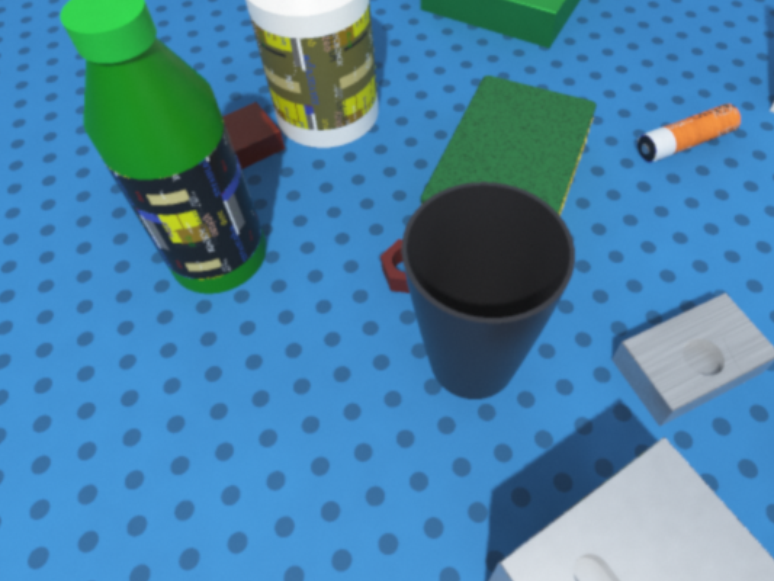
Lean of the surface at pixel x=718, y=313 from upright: 90°
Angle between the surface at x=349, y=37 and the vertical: 0°
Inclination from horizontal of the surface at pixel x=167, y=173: 89°
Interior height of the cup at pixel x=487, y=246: 9.5 cm
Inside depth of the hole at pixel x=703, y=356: 0.6 cm
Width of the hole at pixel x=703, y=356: 1.9 cm
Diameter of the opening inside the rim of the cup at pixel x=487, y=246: 6.2 cm
